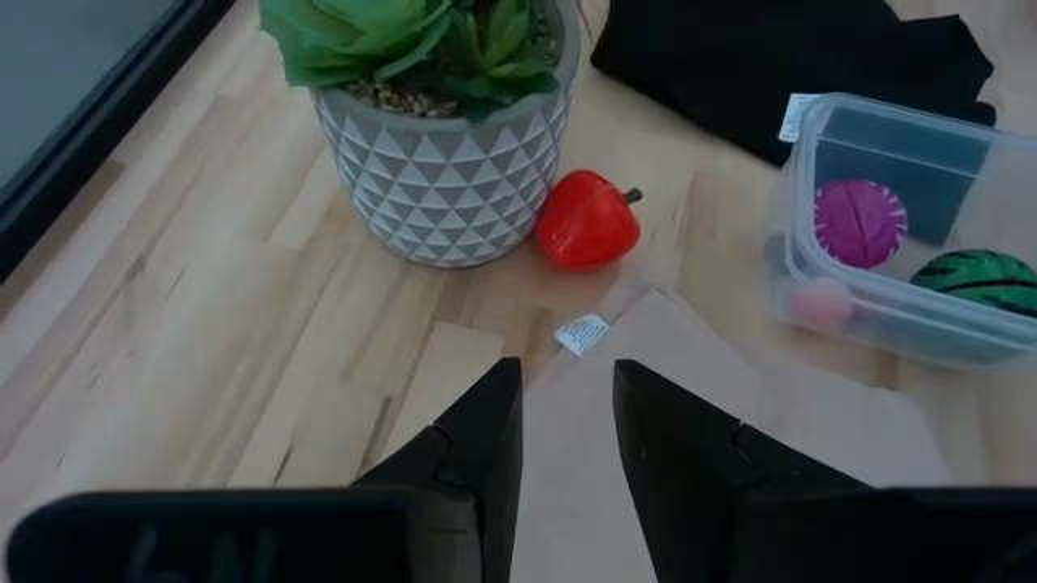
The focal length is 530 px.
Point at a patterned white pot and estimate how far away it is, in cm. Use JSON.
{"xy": [448, 178], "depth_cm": 24.5}
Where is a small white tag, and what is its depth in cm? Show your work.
Pixel: (580, 332)
Edge pixels: (565, 346), (596, 316)
Apparent span = √((596 - 565)² + (346 - 316)²) = 43 px
Real span ≈ 2.5 cm
Distance from the camera = focal length · real span / apparent span = 530 · 2.5 / 43 = 30.8 cm
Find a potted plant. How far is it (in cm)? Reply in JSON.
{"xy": [438, 75], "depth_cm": 21.9}
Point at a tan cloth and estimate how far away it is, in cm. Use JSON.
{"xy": [851, 423], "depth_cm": 29.3}
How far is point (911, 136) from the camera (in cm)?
30.2
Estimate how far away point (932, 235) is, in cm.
35.1
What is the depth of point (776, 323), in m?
0.325
